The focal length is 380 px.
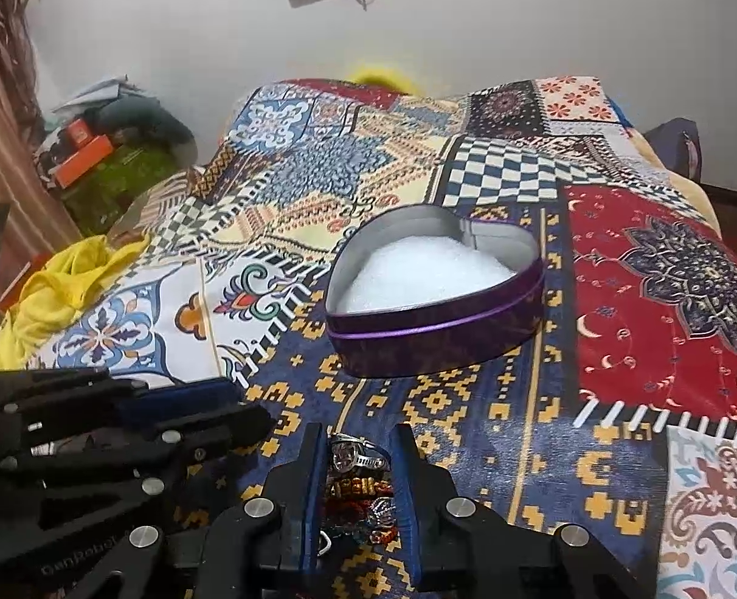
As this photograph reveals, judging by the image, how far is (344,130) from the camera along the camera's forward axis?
1.811ft

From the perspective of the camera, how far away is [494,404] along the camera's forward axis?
0.424 feet

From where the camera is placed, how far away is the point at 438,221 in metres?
0.202

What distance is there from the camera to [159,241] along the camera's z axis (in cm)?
46.1

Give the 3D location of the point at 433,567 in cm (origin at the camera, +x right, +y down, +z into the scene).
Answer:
(1.3, 5.2, 5.9)

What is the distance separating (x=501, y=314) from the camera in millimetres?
141

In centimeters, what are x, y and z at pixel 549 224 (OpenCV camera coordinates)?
(11.3, -5.0, 21.4)

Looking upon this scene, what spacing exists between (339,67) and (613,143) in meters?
1.132

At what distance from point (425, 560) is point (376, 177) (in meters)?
0.281

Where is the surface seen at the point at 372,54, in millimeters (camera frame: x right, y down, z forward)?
(25, -915, 1181)

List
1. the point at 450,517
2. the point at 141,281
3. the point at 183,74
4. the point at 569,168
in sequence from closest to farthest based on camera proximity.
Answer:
the point at 450,517 < the point at 141,281 < the point at 569,168 < the point at 183,74

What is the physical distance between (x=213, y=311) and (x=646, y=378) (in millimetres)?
230

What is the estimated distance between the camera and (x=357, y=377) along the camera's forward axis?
16.4 cm

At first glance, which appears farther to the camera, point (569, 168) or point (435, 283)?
point (569, 168)

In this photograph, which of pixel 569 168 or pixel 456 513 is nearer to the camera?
pixel 456 513

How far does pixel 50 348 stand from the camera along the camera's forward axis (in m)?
0.186

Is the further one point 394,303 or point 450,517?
point 394,303

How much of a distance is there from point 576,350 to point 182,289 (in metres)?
0.229

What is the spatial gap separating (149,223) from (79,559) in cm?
110.9

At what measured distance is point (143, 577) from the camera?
1.78 inches

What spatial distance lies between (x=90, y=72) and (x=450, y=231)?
2171mm

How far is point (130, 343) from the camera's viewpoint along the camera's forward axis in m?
0.189

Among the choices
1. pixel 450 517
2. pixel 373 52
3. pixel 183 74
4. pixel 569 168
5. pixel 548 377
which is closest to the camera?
pixel 450 517
